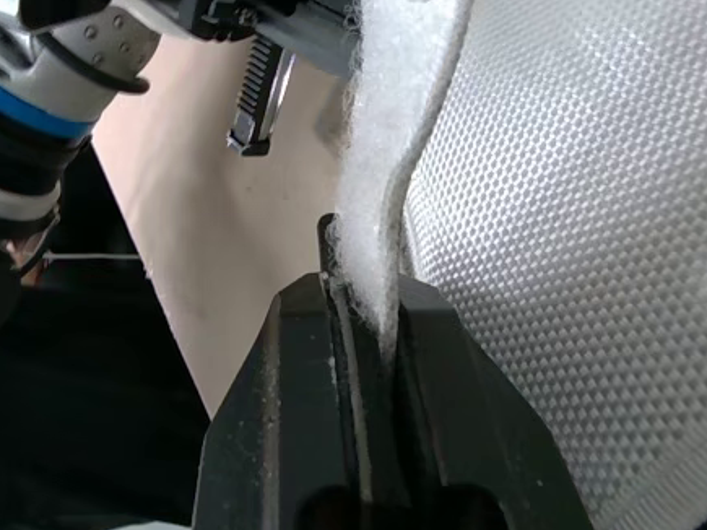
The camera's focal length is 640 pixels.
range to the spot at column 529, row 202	0.098 m
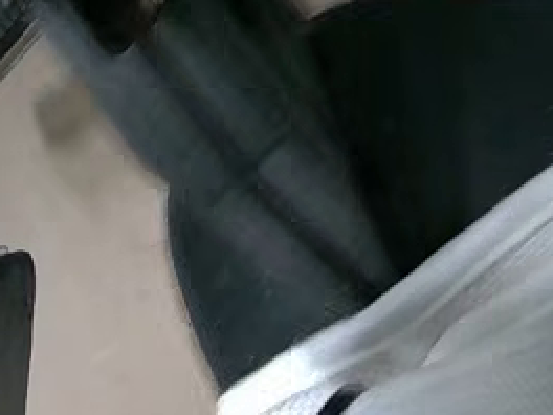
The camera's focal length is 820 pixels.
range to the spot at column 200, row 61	0.117 m
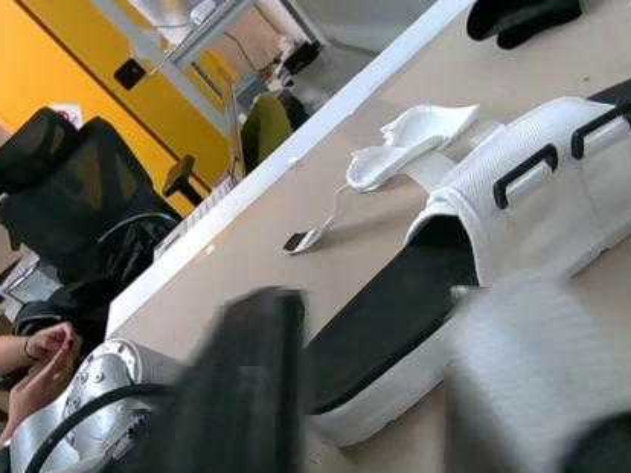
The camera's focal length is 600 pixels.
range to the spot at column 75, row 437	0.253 m
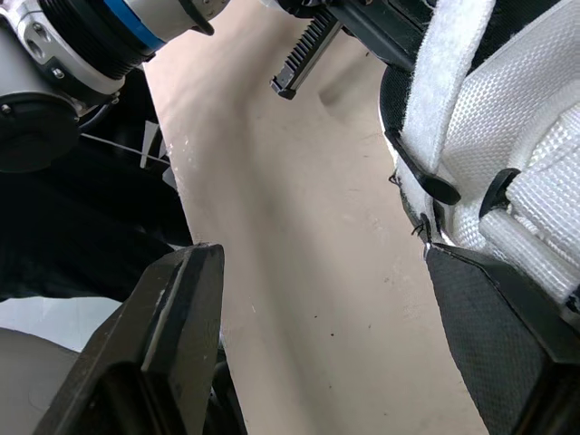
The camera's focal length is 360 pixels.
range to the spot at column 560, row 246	0.068 m
